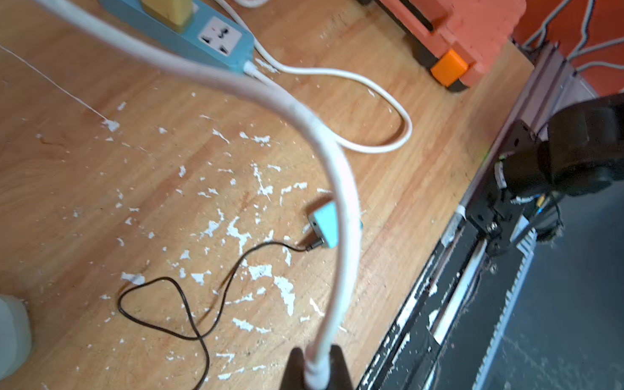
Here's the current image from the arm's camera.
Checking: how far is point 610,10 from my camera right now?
~466 mm.

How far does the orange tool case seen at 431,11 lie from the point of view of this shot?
~388 mm.

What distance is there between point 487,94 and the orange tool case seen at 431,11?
~155 mm.

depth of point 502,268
~376 mm.

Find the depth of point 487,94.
~449 mm.

